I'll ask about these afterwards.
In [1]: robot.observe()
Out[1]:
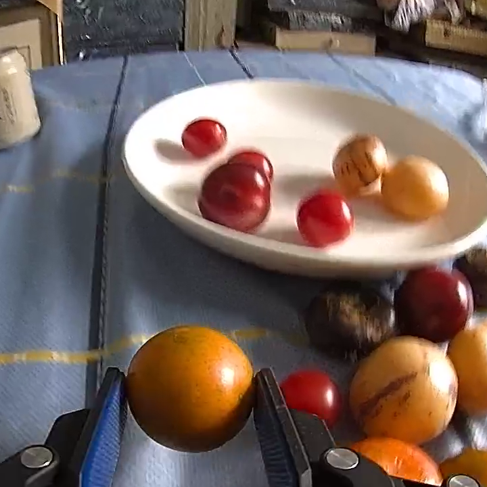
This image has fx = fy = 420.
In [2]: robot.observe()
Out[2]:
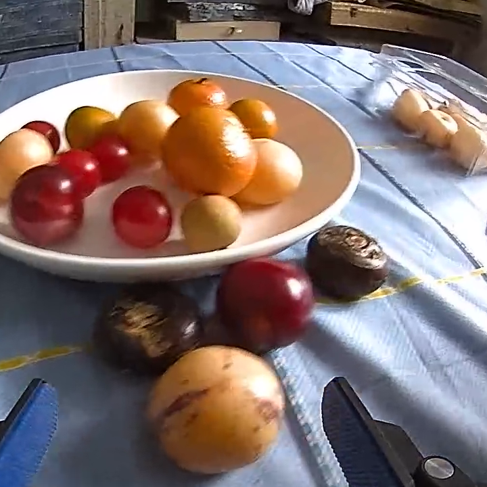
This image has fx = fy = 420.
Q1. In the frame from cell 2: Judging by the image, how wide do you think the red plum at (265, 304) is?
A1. I'd say 3.8 cm.

